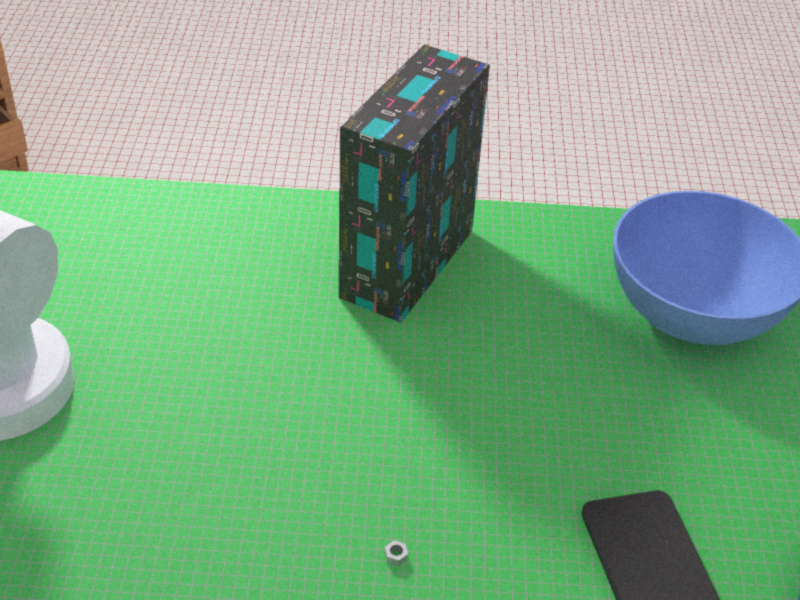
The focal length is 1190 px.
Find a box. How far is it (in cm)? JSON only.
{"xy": [409, 180], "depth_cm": 99.0}
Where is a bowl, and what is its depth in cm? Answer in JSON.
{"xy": [707, 266], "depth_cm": 116.2}
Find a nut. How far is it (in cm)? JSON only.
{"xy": [398, 548], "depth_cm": 91.5}
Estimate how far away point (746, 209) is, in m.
1.139
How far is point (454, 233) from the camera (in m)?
1.154
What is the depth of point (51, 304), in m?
1.103
